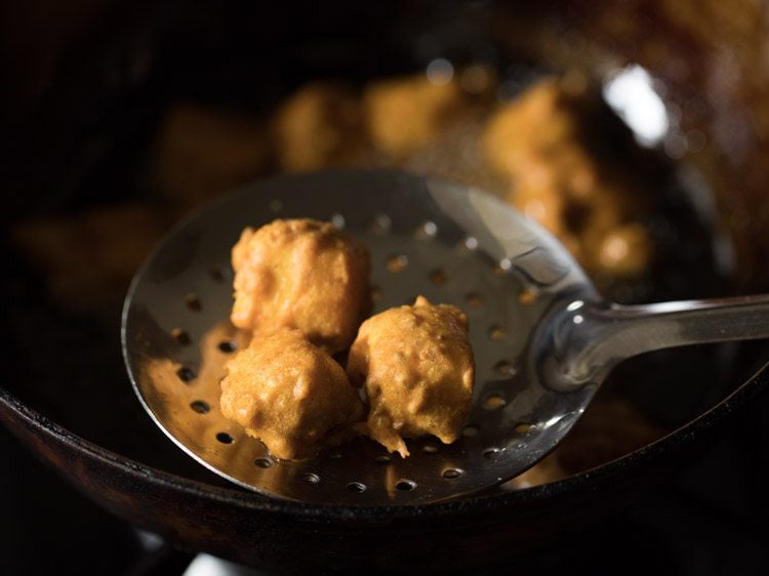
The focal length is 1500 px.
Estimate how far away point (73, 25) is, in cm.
51.2
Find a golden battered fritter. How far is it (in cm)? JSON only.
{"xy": [414, 372], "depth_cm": 35.8}
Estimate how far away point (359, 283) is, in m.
0.384
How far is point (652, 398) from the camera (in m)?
0.454
